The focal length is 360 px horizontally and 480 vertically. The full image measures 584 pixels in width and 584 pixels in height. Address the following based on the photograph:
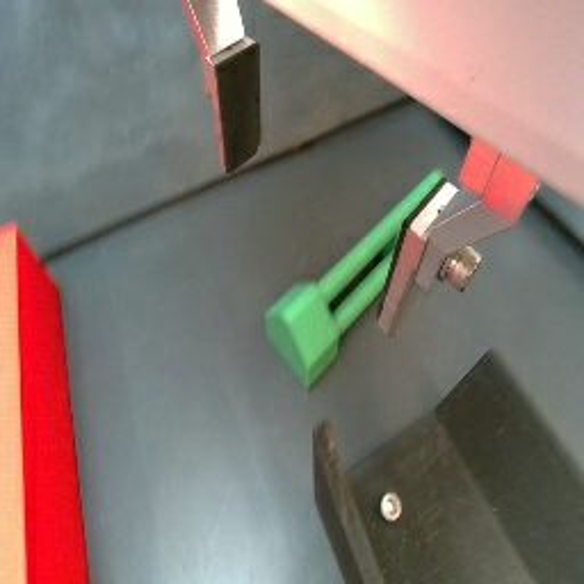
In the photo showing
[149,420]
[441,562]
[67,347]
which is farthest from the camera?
[67,347]

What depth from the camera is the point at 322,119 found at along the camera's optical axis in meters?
0.322

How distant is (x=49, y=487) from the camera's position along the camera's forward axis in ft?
0.562

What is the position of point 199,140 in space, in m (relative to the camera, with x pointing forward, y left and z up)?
(0.297, 0.071, 0.097)

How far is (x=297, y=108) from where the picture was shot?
315 millimetres

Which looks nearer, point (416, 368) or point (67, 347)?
point (416, 368)

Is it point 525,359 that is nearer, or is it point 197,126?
point 525,359

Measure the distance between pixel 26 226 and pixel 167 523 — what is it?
0.682 ft

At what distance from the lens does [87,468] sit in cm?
20.6

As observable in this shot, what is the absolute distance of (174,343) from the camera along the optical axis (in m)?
0.241

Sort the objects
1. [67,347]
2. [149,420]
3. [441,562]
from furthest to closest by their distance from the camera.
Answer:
[67,347] > [149,420] > [441,562]

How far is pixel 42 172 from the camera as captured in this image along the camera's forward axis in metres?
0.272

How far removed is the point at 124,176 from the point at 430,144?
264mm

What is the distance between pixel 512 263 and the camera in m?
0.252

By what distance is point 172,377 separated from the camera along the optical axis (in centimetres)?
22.9

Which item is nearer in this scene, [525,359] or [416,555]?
[416,555]

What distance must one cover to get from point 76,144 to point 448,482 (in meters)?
0.308

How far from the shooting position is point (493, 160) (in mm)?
88

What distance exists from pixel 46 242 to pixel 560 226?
0.391 m

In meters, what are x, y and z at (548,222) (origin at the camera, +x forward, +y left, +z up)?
(0.268, -0.200, 0.041)

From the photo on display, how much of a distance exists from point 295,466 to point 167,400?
0.085 m

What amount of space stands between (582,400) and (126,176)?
33.2 cm

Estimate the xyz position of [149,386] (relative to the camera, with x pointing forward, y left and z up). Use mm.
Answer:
(228, 87, -44)
